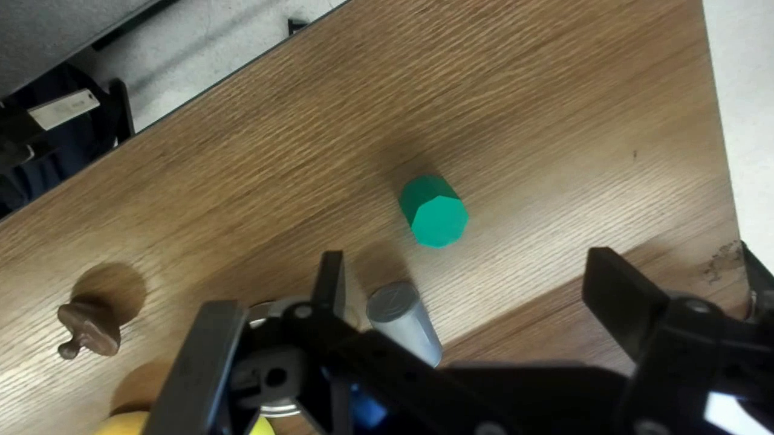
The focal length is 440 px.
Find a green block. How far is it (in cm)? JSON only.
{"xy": [431, 204], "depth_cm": 28.3}
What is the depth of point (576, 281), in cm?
38.8
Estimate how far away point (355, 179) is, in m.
0.312
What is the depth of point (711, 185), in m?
0.366
